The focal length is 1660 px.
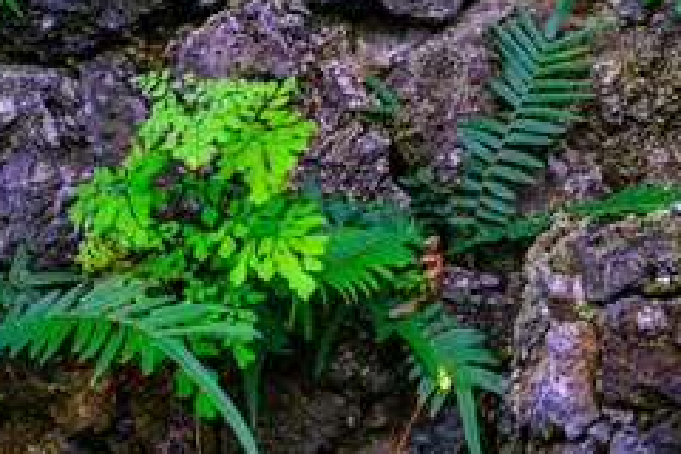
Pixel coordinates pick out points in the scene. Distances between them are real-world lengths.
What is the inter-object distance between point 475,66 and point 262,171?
963 mm

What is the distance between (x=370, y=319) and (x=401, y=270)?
0.15m

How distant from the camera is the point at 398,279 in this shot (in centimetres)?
425

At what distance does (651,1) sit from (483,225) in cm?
83

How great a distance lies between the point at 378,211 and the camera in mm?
4401

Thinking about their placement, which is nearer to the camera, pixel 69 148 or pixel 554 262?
pixel 554 262

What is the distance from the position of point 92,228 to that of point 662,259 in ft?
4.57

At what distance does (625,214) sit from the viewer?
3897 millimetres

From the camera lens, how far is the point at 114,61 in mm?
4539

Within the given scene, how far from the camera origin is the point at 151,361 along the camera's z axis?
3.78 m

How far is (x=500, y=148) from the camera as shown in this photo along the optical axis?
4.46m

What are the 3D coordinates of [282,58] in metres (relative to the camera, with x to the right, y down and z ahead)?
(-0.16, -0.46, 4.54)

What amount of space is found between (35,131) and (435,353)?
4.00ft

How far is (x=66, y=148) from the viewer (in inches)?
175

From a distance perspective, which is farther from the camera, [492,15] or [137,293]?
[492,15]

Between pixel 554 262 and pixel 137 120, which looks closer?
pixel 554 262

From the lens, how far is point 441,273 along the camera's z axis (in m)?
4.33

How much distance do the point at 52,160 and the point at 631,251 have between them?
1.62 meters

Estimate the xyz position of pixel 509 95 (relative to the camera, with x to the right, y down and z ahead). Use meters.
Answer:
(0.46, -0.36, 4.51)

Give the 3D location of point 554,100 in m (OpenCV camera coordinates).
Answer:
(0.58, -0.34, 4.49)

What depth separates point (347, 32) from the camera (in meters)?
4.61
